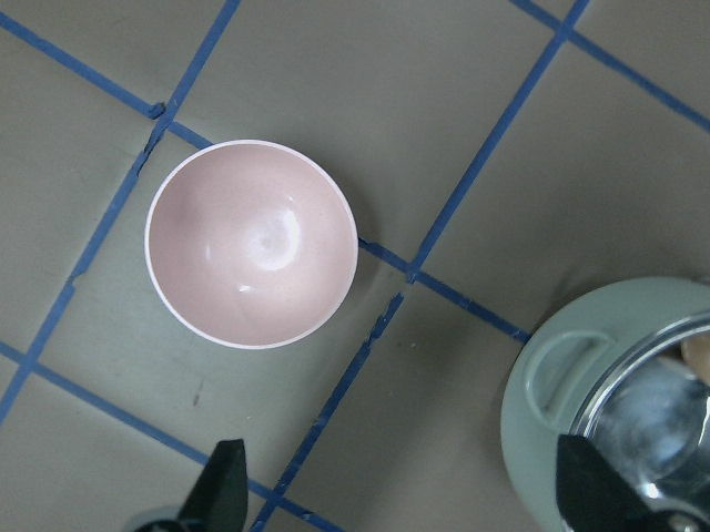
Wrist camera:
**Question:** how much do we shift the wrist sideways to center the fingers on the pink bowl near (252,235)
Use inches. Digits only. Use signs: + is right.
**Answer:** -4.1

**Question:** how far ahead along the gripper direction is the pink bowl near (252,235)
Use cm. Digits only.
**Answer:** 29.2

